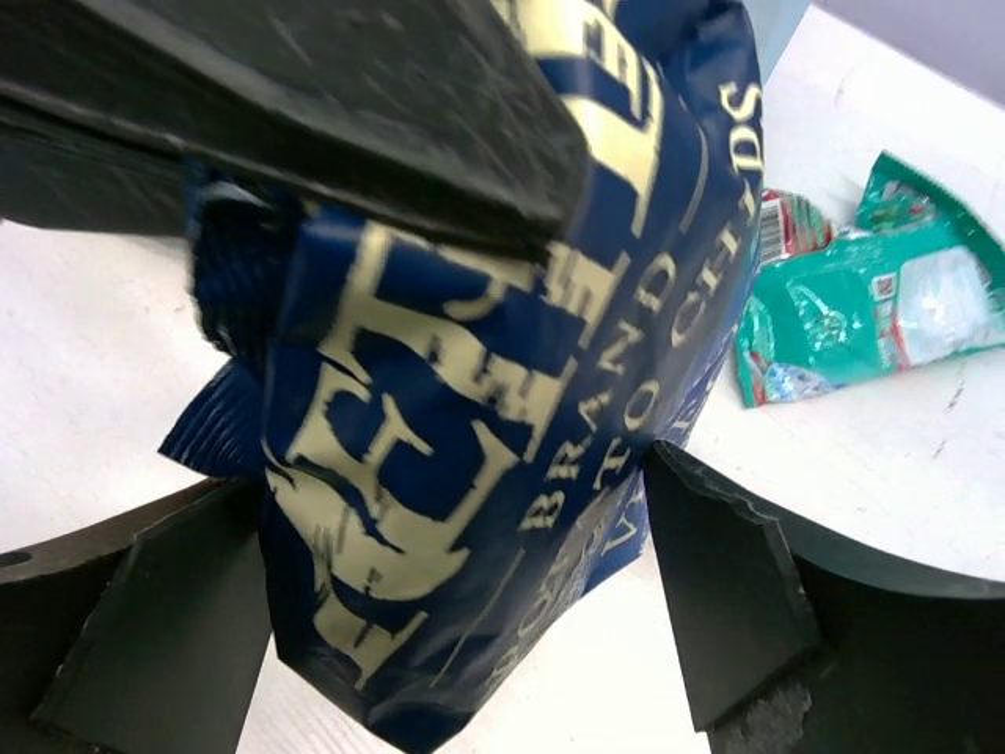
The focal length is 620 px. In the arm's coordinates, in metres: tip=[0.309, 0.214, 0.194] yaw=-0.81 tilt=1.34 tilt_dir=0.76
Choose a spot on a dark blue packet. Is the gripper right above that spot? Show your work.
Dark blue packet: at (445, 409)
Going straight down, the gripper lands at: (477, 454)
Offset right in the image ≈ -0.002 m
Offset up in the image ≈ -0.022 m, after correcting for the viewing angle (in raw pixels, the point is above the landing spot)
Image right, in the arm's axes = (cos(yaw), sin(yaw)) = (cos(-0.81), sin(-0.81)) = (0.689, -0.724)
Image up, in the arm's axes = (-sin(yaw), cos(yaw)) = (0.724, 0.689)
Move = offset right × image right + offset up × image up = -0.002 × (0.689, -0.724) + (-0.022) × (0.724, 0.689) = (-0.017, -0.014) m
Target = tip + move = (0.309, 0.214) + (-0.017, -0.014) = (0.292, 0.200) m
Distance to move = √((-0.017)² + (-0.014)²) = 0.022 m
Lined up (within 0.02 m)? 0.022 ≥ 0.02, so no
